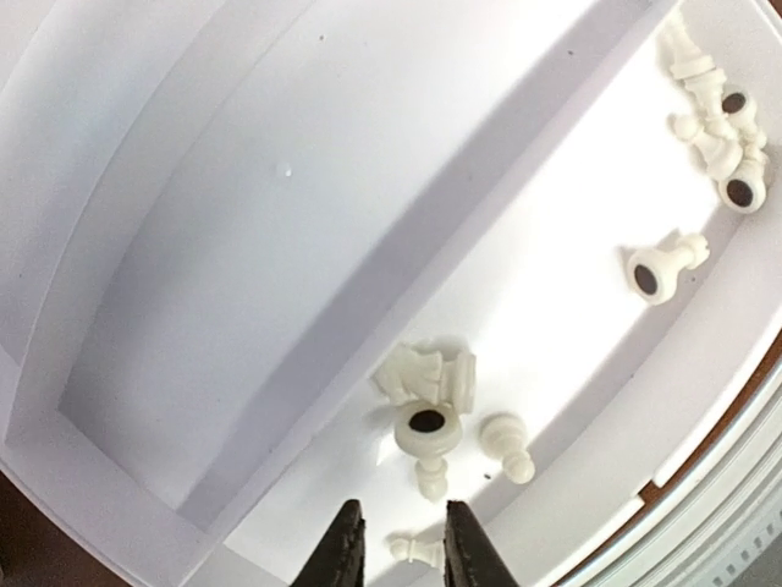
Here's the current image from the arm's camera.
* **sideways alignment to the white pawn seen at x=504, y=433 (millimeters):** 30 right
* **distance camera to the white pawn seen at x=504, y=433 (millimeters):** 122
